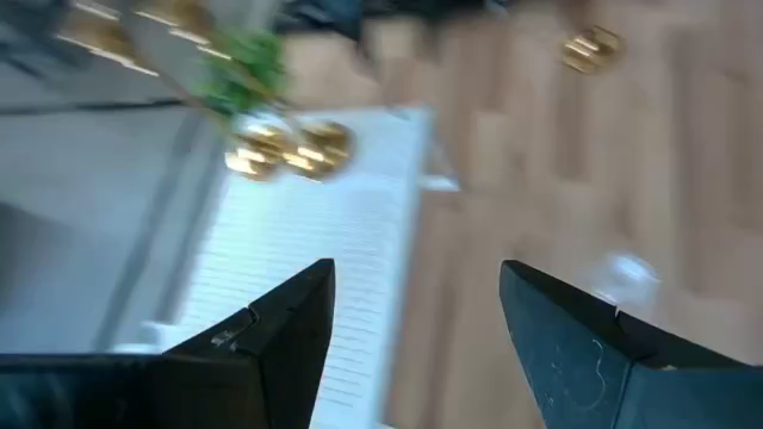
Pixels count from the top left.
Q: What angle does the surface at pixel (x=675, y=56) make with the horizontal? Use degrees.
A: 0
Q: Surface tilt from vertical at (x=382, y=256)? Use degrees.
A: 90
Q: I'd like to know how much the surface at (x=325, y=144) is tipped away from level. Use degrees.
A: 4
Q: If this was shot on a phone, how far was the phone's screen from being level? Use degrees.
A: 30
